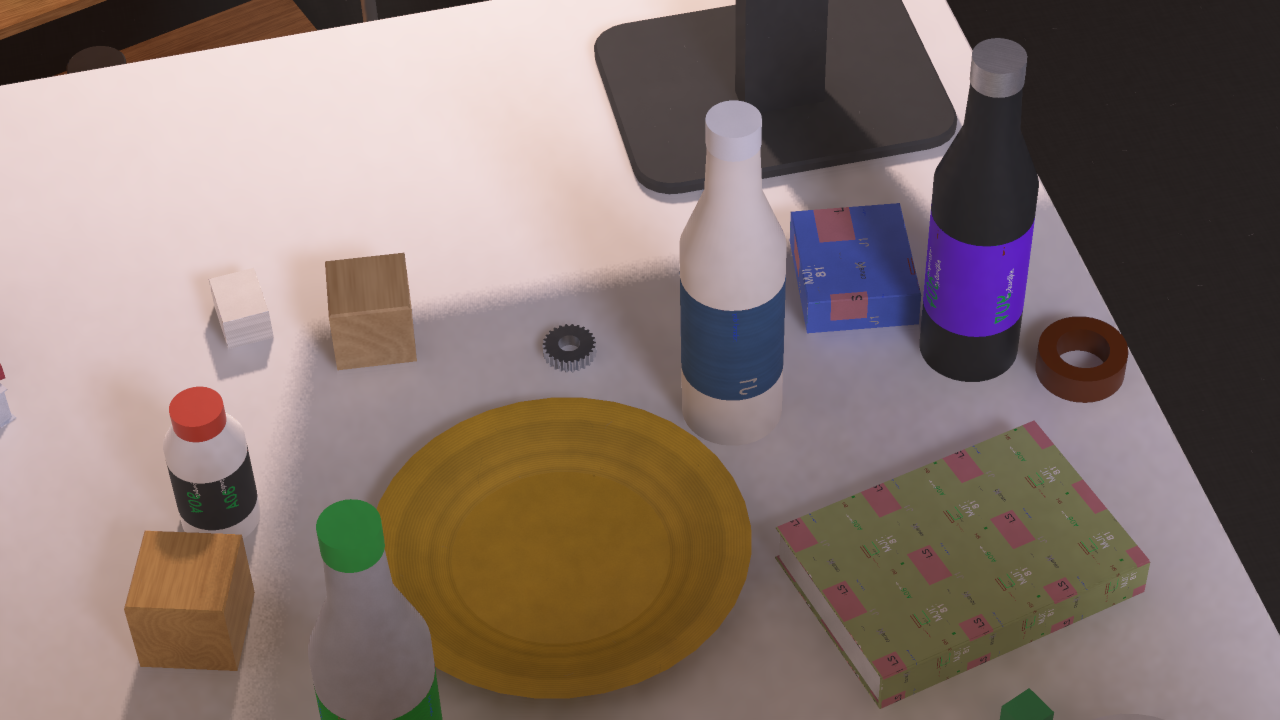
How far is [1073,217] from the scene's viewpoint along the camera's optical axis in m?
2.778

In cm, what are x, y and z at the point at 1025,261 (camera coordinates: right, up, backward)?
(22.4, 5.7, -145.4)

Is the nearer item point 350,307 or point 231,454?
point 231,454

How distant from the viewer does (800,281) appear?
5.093ft

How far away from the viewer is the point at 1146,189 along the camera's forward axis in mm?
2806

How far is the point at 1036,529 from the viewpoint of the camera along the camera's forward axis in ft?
4.583

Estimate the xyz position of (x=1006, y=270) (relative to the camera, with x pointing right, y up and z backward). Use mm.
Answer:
(212, 52, -1445)

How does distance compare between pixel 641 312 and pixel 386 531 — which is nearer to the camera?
pixel 386 531

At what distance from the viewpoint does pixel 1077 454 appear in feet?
4.822

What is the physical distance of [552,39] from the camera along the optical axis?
1.738 m

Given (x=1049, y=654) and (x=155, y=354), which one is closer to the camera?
(x=1049, y=654)

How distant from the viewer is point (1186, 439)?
2.554 meters

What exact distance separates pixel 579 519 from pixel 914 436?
207mm

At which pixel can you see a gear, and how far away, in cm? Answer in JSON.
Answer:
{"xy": [573, 356], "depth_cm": 152.1}

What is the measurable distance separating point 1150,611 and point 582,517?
325mm

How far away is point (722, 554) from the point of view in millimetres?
1407

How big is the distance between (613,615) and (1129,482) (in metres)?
0.314

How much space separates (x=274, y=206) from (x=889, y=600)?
0.513 meters
